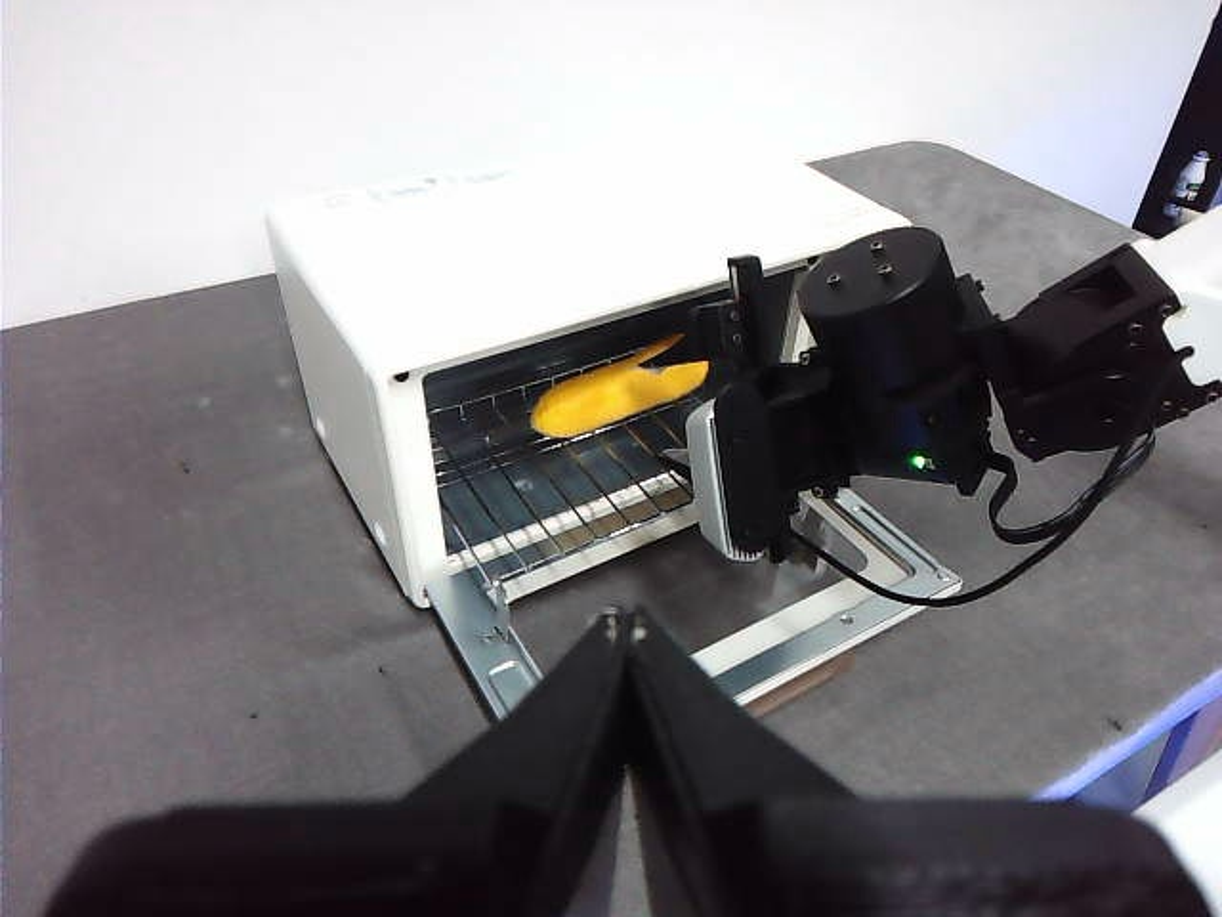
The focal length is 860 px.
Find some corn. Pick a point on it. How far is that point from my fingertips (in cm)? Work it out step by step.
Where the fingertips would meet: at (632, 668), depth: about 12.3 cm
Corn: at (611, 394), depth: about 51.6 cm
Ahead = object depth - fingertip depth = 51.6 - 12.3 = 39.3 cm
Right of the fingertips: about -0.9 cm
Down from the fingertips: about -6.9 cm
Distance = sqrt(ahead^2 + right^2 + down^2) = sqrt(39.3^2 + (-0.9)^2 + (-6.9)^2) = 39.9 cm
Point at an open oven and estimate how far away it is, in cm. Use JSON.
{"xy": [361, 325], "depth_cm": 43.5}
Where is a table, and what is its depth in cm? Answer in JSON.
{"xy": [174, 533], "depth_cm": 59.2}
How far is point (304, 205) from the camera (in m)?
0.525
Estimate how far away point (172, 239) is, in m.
0.803
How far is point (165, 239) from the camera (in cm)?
80.0
